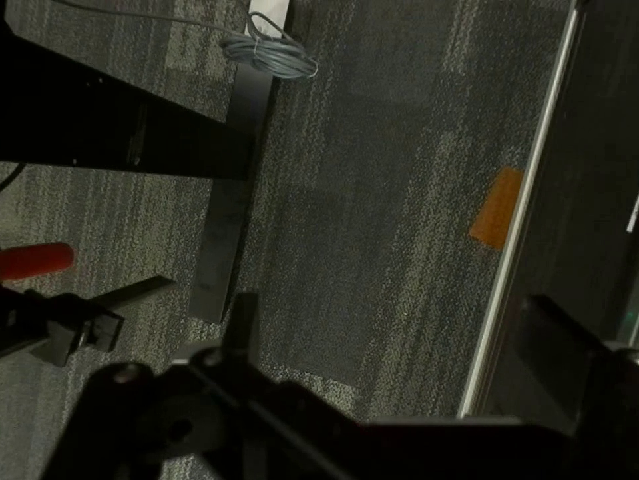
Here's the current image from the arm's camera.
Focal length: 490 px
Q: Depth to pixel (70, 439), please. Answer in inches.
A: 3.4 in.
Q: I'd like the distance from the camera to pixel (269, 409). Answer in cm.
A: 8.9 cm.
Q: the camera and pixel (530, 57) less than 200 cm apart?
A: Yes.
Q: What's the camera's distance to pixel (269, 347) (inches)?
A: 38.1 in.
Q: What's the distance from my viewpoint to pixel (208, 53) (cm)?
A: 92.3 cm.
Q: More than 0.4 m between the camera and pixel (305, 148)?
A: Yes.
